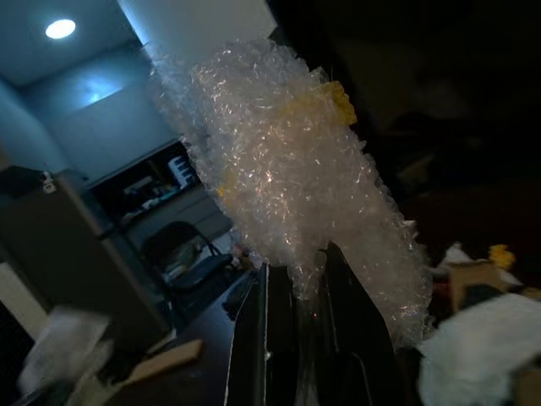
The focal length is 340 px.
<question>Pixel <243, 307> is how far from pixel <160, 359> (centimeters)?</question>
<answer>64 centimeters</answer>
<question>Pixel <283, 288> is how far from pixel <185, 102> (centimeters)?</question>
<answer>8 centimeters</answer>
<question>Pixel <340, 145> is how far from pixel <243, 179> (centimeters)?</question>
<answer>3 centimeters</answer>
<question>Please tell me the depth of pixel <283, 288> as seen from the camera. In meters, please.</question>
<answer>0.08 meters</answer>
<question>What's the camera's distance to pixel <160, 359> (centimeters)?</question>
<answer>62 centimeters</answer>
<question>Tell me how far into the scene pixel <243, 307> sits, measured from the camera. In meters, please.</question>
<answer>0.08 meters</answer>
